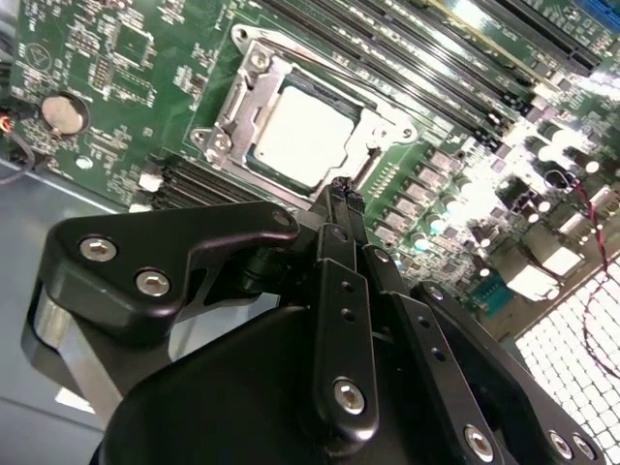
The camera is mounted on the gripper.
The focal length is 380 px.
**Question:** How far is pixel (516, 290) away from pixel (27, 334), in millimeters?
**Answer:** ~219 millimeters

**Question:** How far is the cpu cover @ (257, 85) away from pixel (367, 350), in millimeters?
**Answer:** ~146 millimeters

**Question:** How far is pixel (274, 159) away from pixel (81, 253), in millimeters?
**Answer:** ~140 millimeters

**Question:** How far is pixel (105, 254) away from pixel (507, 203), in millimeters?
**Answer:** ~206 millimeters

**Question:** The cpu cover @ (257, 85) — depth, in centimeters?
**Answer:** It's 18.3 centimeters away.

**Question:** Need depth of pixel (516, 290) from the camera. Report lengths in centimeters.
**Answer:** About 21.2 centimeters from the camera.

